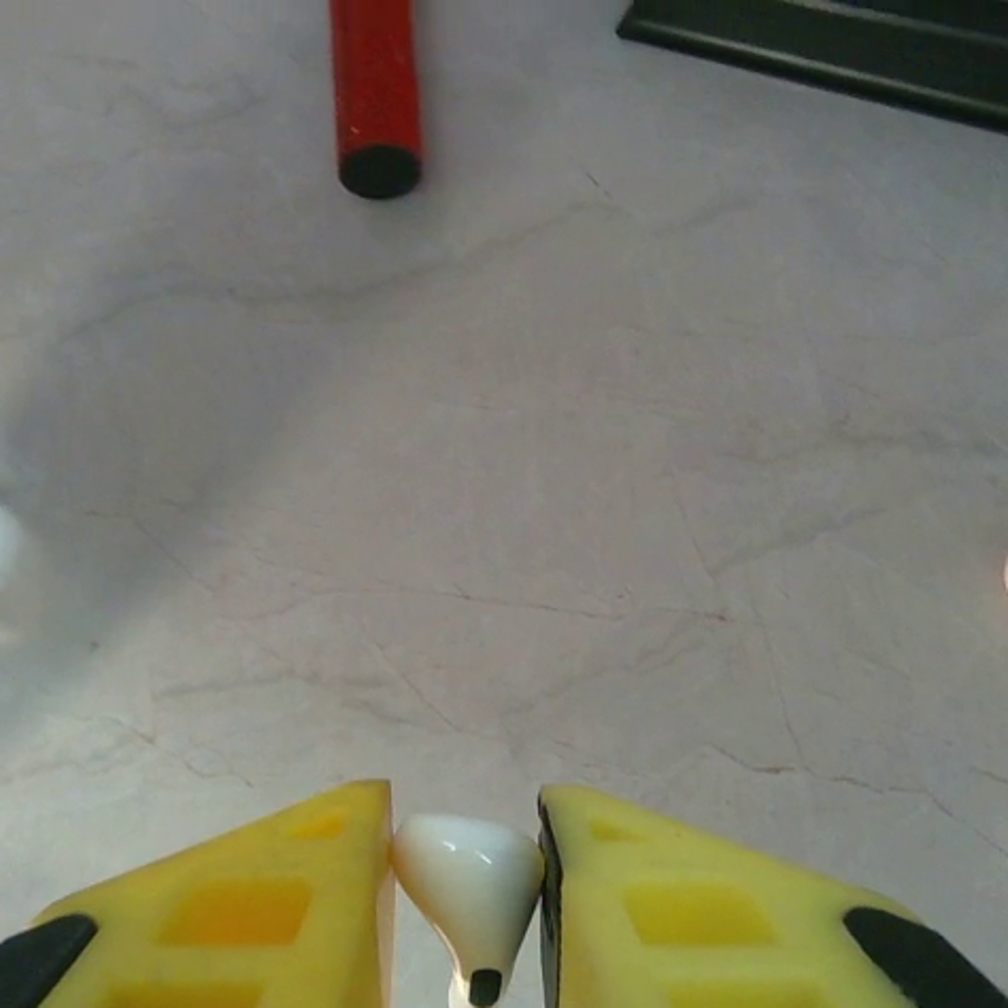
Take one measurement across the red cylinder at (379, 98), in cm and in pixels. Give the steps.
Actual size ≈ 3.7 cm
Endpoints: (337, 101), (417, 96)
Size in the image = √((417 − 337)² + (101 − 96)²) = 80 px
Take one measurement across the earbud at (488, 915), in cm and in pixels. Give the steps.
Actual size ≈ 1.9 cm
Endpoints: (450, 818), (511, 974)
Size in the image = √((511 − 450)² + (974 − 818)²) = 168 px
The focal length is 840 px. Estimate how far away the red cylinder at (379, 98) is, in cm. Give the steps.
Distance from the camera = focal length × actual size / size in the image = 840 × 3.7 / 80 = 38.9 cm
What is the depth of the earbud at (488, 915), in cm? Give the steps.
Distance from the camera = focal length × actual size / size in the image = 840 × 1.9 / 168 = 9.5 cm
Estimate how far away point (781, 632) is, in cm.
29.4
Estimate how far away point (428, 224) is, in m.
0.388
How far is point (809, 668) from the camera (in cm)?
28.8
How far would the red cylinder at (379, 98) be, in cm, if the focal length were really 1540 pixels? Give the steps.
Distance from the camera = focal length × actual size / size in the image = 1540 × 3.7 / 80 = 71.2 cm
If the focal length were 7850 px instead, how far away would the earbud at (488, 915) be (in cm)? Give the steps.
Distance from the camera = focal length × actual size / size in the image = 7850 × 1.9 / 168 = 88.8 cm
